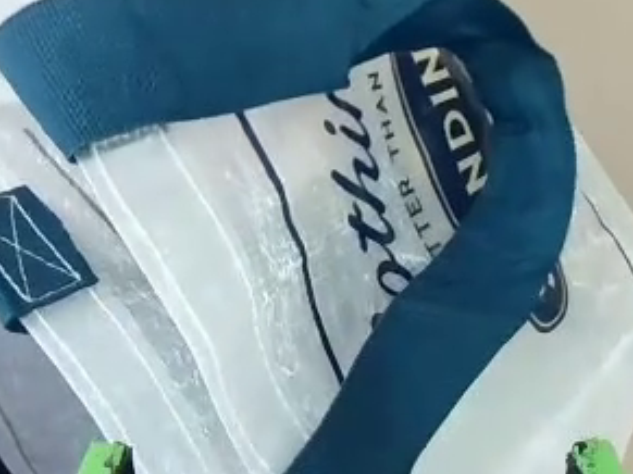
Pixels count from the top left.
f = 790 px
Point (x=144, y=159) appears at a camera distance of 0.170m.
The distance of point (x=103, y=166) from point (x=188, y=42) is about 0.038m.
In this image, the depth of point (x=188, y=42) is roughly 0.180m.
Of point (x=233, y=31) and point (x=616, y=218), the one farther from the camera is point (x=616, y=218).
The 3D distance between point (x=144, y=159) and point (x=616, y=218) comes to 0.298m.
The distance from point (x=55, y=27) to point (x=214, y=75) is 0.042m.
